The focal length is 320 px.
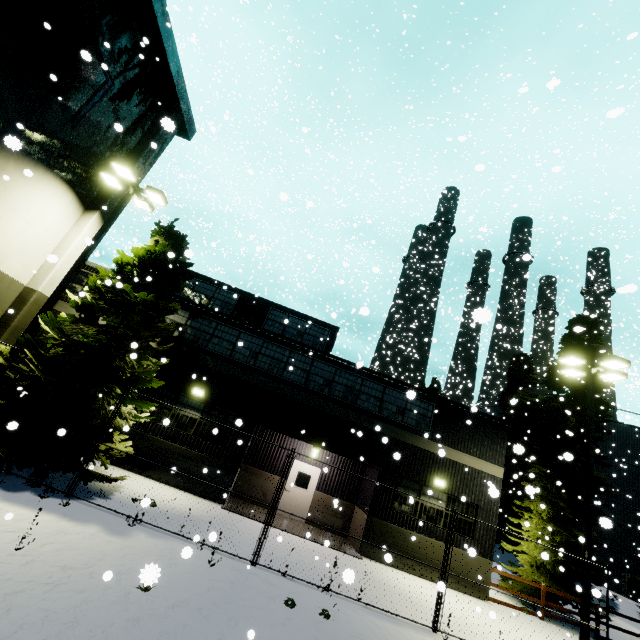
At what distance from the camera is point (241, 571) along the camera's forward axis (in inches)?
320

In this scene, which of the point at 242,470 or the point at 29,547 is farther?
the point at 242,470

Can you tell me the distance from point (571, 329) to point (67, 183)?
3238cm

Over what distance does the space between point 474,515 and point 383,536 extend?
4.54 meters

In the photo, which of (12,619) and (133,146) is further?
(133,146)

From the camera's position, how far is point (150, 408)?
11930 millimetres

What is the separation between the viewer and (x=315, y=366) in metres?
16.0

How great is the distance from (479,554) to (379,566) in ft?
15.9

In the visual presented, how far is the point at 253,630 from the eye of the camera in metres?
5.43

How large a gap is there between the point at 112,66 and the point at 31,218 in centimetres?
627

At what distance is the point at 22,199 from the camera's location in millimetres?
10344

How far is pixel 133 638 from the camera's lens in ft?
15.6

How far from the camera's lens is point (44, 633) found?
4.27 metres

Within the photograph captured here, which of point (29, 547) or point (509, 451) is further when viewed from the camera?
point (509, 451)

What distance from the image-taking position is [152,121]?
1471cm

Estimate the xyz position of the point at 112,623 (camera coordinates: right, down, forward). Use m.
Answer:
(-3.17, 4.63, 4.88)

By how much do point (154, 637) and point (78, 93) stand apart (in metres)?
15.1

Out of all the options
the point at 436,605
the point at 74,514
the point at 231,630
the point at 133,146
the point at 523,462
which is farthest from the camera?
the point at 523,462

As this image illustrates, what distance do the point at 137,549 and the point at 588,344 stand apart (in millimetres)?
29584

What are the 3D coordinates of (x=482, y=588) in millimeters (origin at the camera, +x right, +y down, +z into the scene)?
(7026, 11609, 13836)

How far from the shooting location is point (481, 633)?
998 cm

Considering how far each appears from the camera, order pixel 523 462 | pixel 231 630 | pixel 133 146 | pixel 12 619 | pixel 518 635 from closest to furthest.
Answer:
pixel 12 619 < pixel 231 630 < pixel 518 635 < pixel 133 146 < pixel 523 462

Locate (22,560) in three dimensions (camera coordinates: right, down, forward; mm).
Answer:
(-5142, 4157, 5531)
